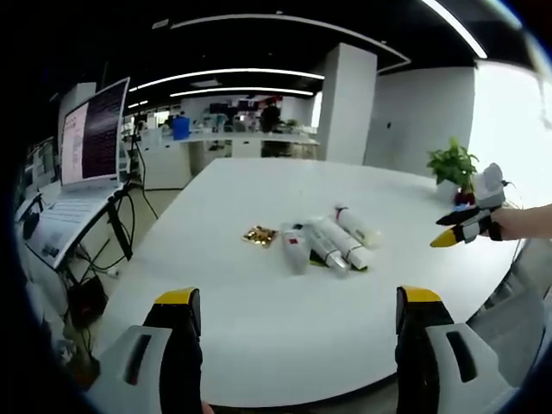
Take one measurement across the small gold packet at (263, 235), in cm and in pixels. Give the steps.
Real span ≈ 6.4 cm
Edge pixels: (247, 231), (274, 239)
Span in the image = sqrt((274 - 247)^2 + (239 - 231)^2) = 28 px
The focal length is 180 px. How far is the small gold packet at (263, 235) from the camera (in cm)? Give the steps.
Distance = focal length * real span / span in the image = 180 * 6.4 / 28 = 41.1 cm
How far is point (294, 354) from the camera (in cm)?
17.7
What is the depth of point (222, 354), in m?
0.162
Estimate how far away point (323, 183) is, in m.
0.767
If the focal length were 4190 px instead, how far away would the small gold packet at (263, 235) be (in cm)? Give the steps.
Distance = focal length * real span / span in the image = 4190 * 6.4 / 28 = 957.7 cm
